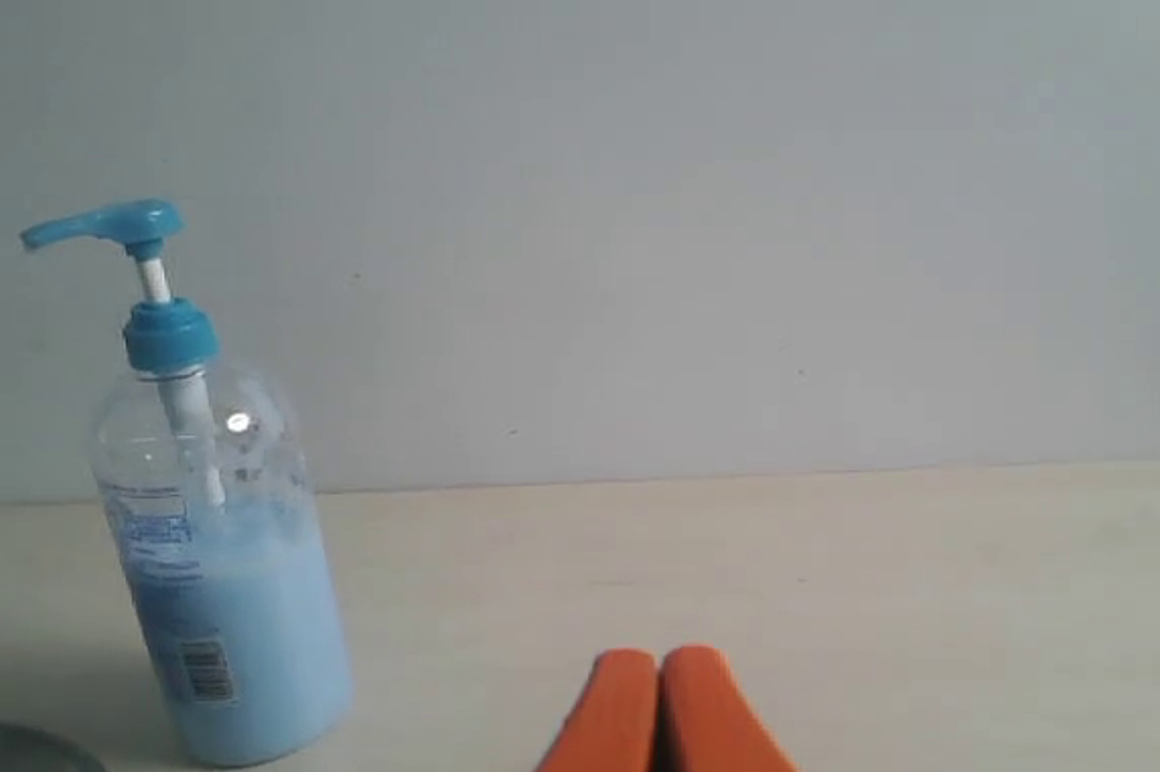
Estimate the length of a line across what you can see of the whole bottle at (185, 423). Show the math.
Real size ≈ 26.5 cm
Opposite edges: (119, 205), (286, 754)
Apparent size = √((286 − 119)² + (754 − 205)²) = 574 px
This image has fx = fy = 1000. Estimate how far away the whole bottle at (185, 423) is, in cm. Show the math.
Depth = focal length × real size / apparent size = 1000 × 26.5 / 574 = 46.2 cm
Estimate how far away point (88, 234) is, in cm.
40.4
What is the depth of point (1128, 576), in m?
0.596
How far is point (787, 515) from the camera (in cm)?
68.3
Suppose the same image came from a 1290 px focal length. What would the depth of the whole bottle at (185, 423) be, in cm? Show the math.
Depth = focal length × real size / apparent size = 1290 × 26.5 / 574 = 59.6 cm
